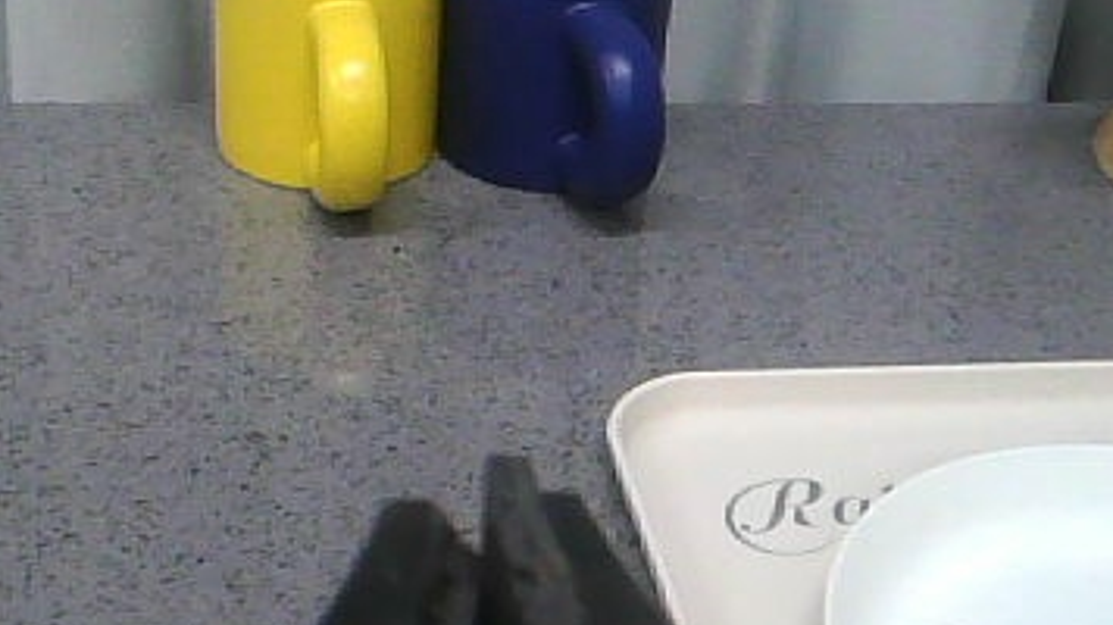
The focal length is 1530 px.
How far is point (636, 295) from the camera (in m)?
0.520
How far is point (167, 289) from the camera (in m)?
0.509
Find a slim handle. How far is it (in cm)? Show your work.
Pixel: (614, 154)
Edge pixels: (609, 205), (618, 15)
Apparent size = √((618 − 609)² + (205 − 15)²) = 190 px
Physical size ≈ 7.0 cm
Depth = focal length × physical size / apparent size = 1530 × 7.0 / 190 = 56.4 cm
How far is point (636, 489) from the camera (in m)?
0.403
